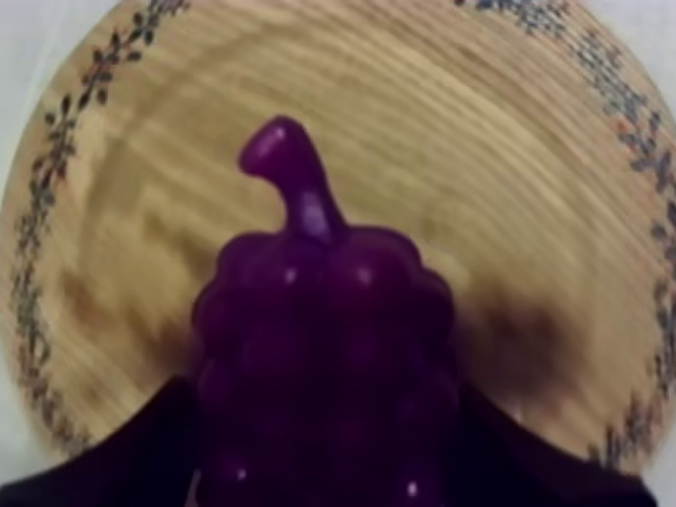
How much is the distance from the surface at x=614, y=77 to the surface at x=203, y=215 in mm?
186 mm

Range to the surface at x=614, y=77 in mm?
189 mm

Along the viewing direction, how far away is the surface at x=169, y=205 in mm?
220 mm

